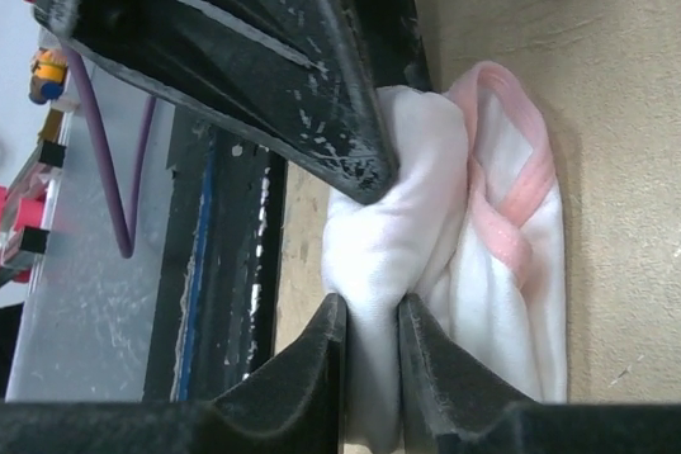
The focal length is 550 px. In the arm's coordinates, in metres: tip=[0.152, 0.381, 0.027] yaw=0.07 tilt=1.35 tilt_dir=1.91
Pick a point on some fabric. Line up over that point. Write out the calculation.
Fabric: at (455, 241)
Where the gripper would land: (429, 314)
Error right in the picture ≈ 0.020 m
Error up in the picture ≈ 0.015 m
Picture right, in the arm's axes = (cos(yaw), sin(yaw)) = (cos(0.07), sin(0.07)) = (0.998, 0.070)
Picture up, in the arm's axes = (-sin(yaw), cos(yaw)) = (-0.070, 0.998)
Move = error right × picture right + error up × picture up = 0.020 × (0.998, 0.070) + 0.015 × (-0.070, 0.998) = (0.019, 0.016) m
Target = tip + move = (0.152, 0.381) + (0.019, 0.016) = (0.171, 0.397) m
Distance to move = √(0.019² + 0.016²) = 0.025 m
Lined up already (within 0.02 m)? 0.025 ≥ 0.02, so no
